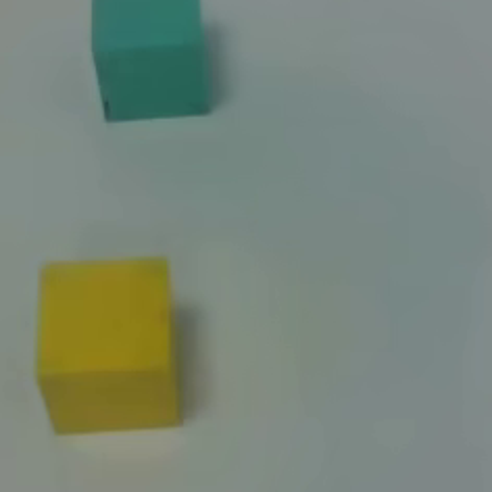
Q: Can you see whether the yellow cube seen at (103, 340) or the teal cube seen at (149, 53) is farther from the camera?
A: the teal cube
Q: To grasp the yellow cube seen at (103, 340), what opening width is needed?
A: 0.038 m
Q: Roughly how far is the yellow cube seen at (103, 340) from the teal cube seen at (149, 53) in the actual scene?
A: 0.117 m
